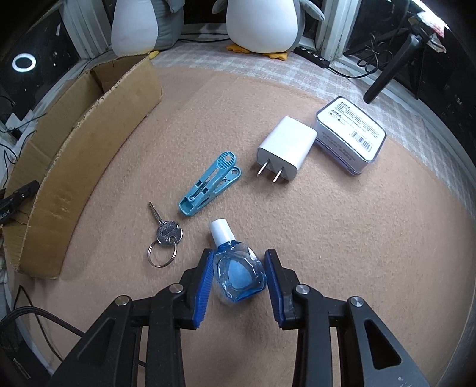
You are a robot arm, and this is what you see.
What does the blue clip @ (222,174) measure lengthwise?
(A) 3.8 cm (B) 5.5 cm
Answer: B
